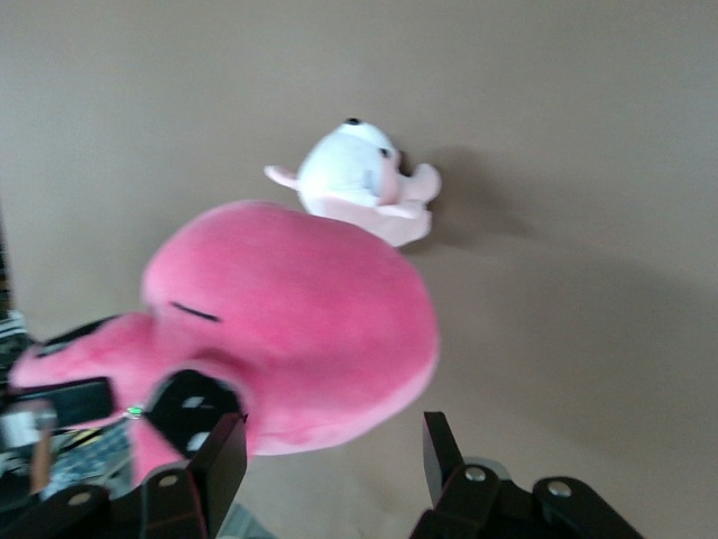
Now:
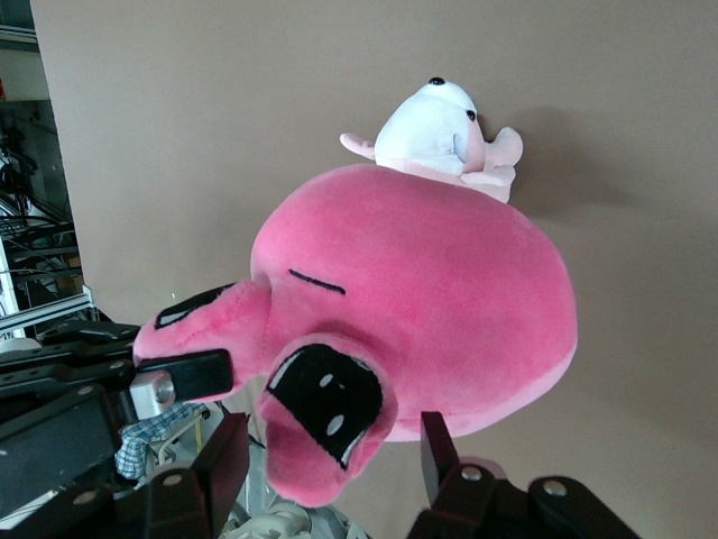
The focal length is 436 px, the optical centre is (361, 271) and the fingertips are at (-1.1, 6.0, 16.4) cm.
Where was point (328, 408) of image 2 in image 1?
[191, 426]
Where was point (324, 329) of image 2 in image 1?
[200, 355]
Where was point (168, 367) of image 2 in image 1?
[48, 395]
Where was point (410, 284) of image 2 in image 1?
[277, 312]
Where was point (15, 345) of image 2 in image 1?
out of view
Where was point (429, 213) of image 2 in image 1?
[300, 248]
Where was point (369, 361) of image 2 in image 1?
[233, 382]
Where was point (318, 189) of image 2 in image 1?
[203, 225]
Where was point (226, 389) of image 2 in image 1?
[106, 414]
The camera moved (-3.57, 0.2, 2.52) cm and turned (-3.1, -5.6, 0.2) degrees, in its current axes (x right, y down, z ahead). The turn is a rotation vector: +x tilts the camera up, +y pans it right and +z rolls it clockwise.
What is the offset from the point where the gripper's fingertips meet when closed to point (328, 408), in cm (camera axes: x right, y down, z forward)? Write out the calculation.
Match in image 1: (191, 426)
Lens distortion: small
Corrected for the turn = (191, 426) rotated by (3.1, 5.6, -0.2) degrees = (241, 396)
Parallax in x = 241 - 328 = -87 px
Pixels from centre = 241 - 361 = -120 px
Depth = (focal length * move right - pixels from centre * move ahead) / parallax = (436 * (-3.57) - (-120) * 2.52) / (-87) = (-1556.52 - (-302.4)) / (-87) = -1254.12 / (-87) = 14.4 cm
Right of the camera = (x - centre x) * depth / focal length = (328 - 361) * 14.4 / 436 = -1.1 cm
Down from the camera = (y - centre y) * depth / focal length = (408 - 271) * 14.4 / 436 = 4.5 cm
Offset = (right, down, depth) - fingertips = (-1.1, 4.5, 14.4) - (-1.1, 6.0, 16.4) = (0.0, -1.5, -2.0) cm
Between the fingers? maybe
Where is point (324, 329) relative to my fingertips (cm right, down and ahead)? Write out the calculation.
Match in image 1: (200, 355)
Lens distortion: small
Corrected for the turn = (200, 355) rotated by (3.1, 5.6, -0.2) degrees = (248, 329)
Parallax in x = 248 - 324 = -76 px
Pixels from centre = 248 - 361 = -113 px
Depth = (focal length * move right - pixels from centre * move ahead) / parallax = (436 * (-3.57) - (-113) * 2.52) / (-76) = (-1556.52 - (-284.76)) / (-76) = -1271.76 / (-76) = 16.7 cm
Right of the camera = (x - centre x) * depth / focal length = (324 - 361) * 16.7 / 436 = -1.4 cm
Down from the camera = (y - centre y) * depth / focal length = (329 - 271) * 16.7 / 436 = 2.2 cm
Offset = (right, down, depth) - fingertips = (-1.4, 2.2, 16.7) - (-1.1, 6.0, 16.4) = (-0.3, -3.8, 0.3) cm
Between the fingers? no
